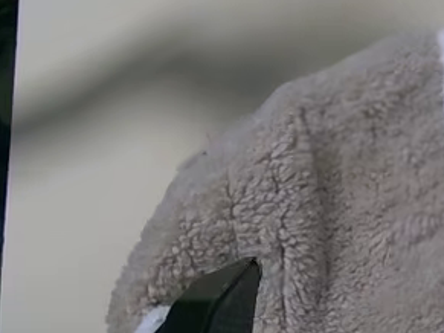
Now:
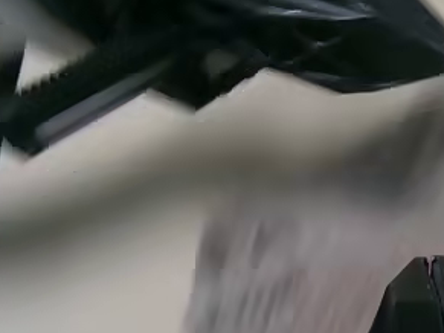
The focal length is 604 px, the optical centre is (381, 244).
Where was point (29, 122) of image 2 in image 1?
moved
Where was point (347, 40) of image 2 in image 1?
moved
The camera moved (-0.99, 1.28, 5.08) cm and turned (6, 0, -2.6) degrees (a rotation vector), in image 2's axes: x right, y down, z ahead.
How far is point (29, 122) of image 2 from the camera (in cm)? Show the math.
In image 1: it moved, so can't triangulate
Estimated depth ≈ 15.9 cm
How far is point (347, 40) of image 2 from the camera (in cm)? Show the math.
In image 1: it moved, so can't triangulate
Estimated depth ≈ 15.2 cm
